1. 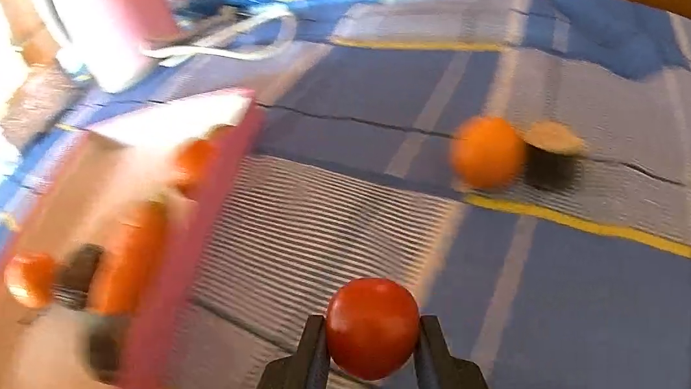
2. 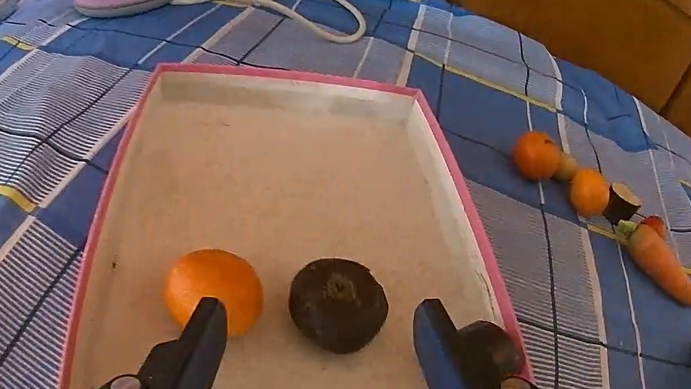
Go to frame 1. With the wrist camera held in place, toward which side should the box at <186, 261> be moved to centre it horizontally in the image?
right
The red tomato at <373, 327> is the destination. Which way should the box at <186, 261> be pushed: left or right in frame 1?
right
